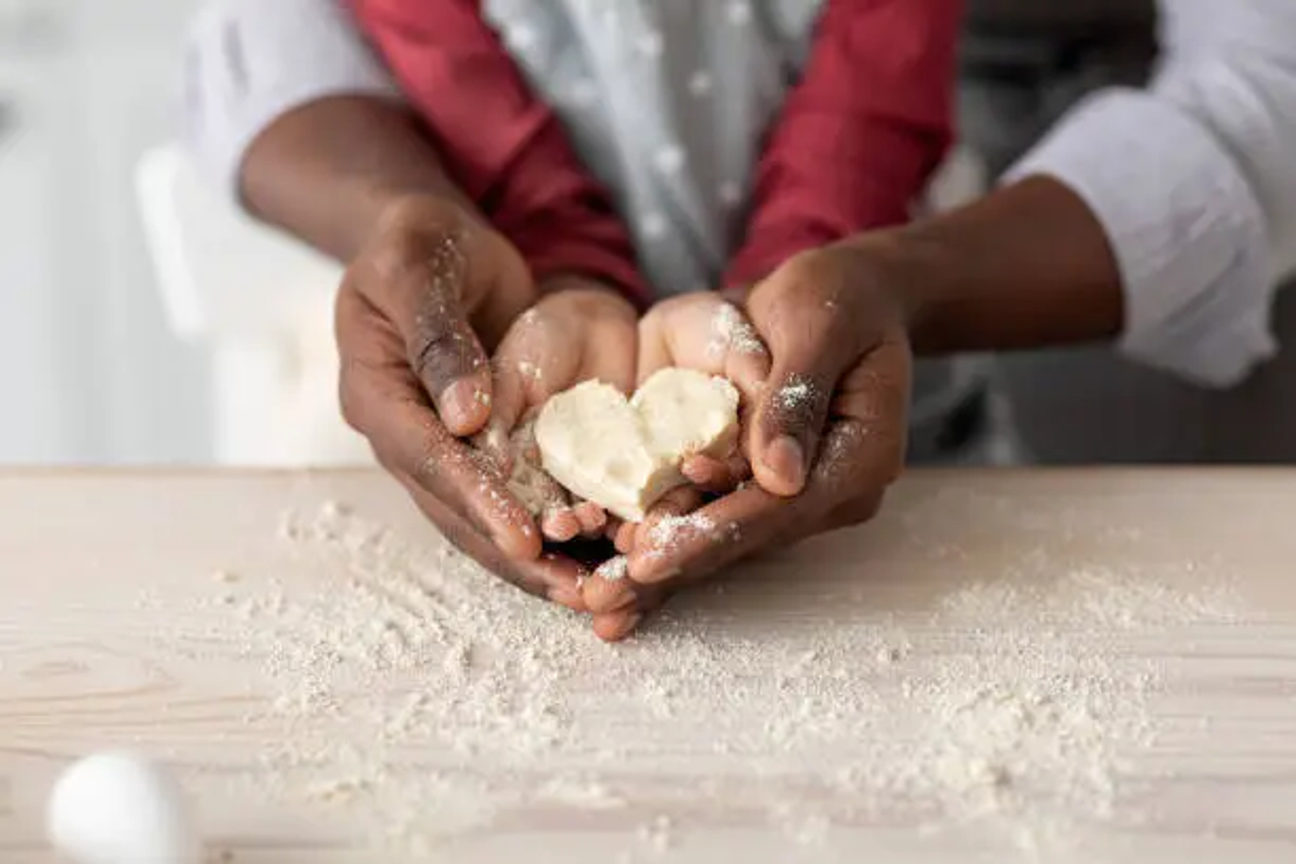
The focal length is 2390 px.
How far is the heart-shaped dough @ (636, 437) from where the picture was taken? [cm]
88.9 cm, roughly.
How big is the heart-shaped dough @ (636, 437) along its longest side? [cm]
Somewhere around 7.5 cm.
